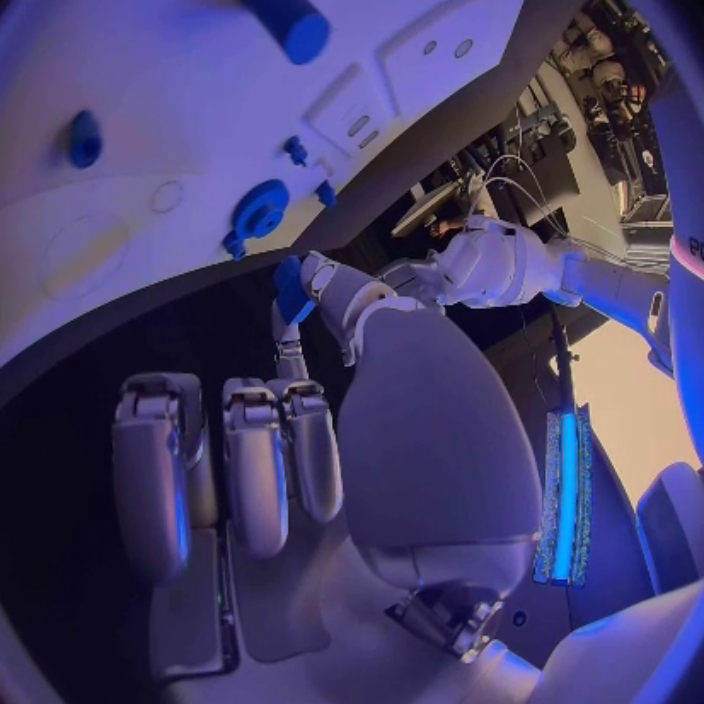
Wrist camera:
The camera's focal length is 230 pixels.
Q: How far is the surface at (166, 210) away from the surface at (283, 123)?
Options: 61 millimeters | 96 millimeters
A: 96 millimeters
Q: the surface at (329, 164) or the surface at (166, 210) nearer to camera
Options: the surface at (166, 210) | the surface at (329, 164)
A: the surface at (166, 210)
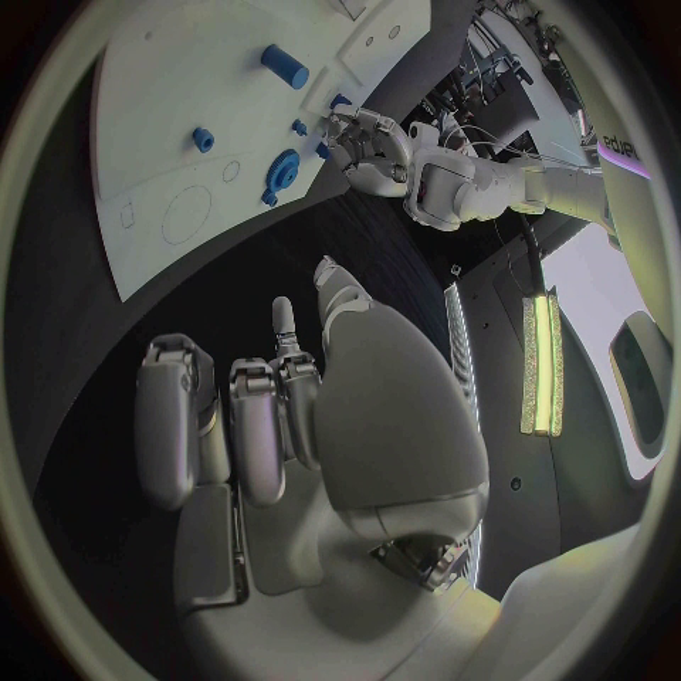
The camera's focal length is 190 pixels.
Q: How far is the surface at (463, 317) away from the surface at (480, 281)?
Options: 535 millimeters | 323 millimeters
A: 535 millimeters
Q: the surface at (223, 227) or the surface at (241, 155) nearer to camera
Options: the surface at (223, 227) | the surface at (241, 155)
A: the surface at (241, 155)
